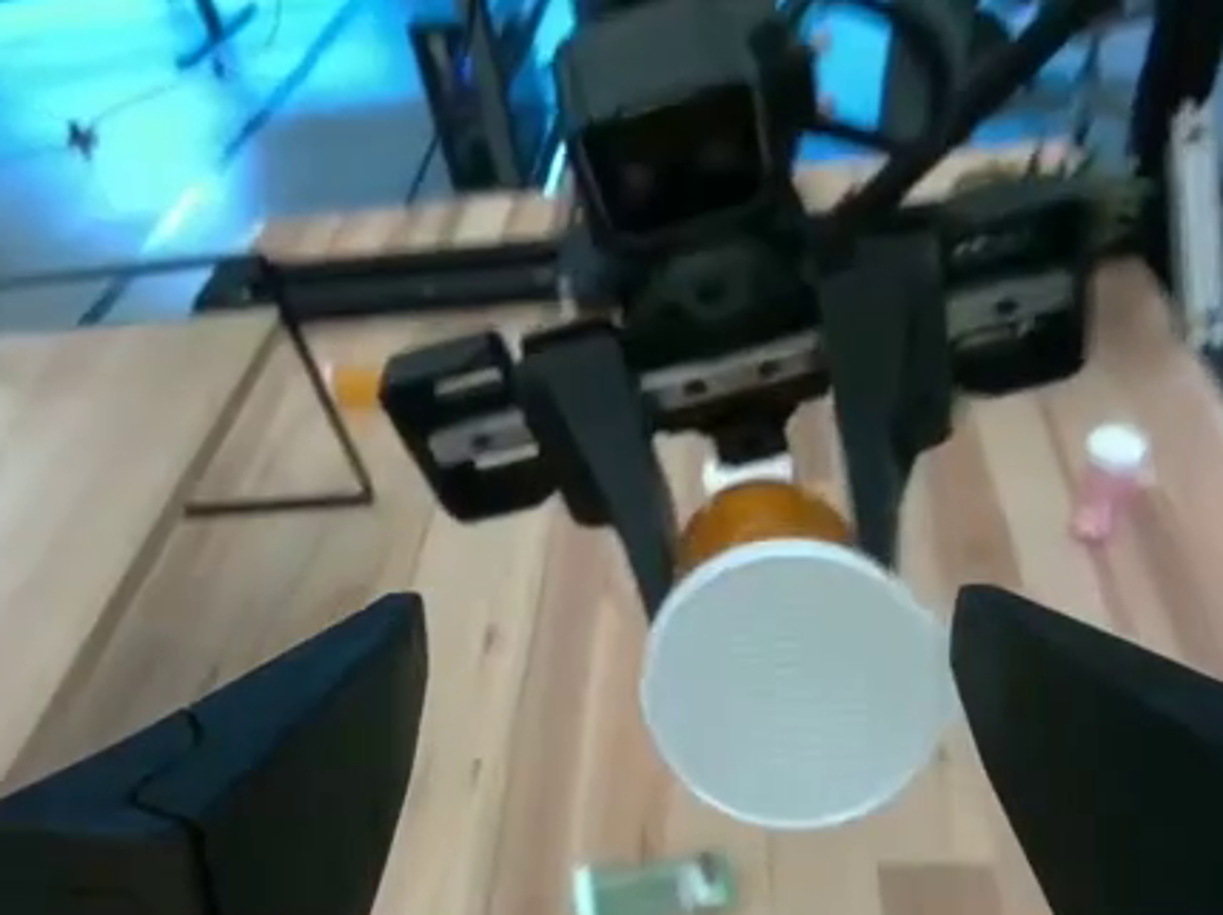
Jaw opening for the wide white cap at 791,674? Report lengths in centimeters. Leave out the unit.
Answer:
4.4
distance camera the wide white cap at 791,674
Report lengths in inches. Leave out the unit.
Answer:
5.4
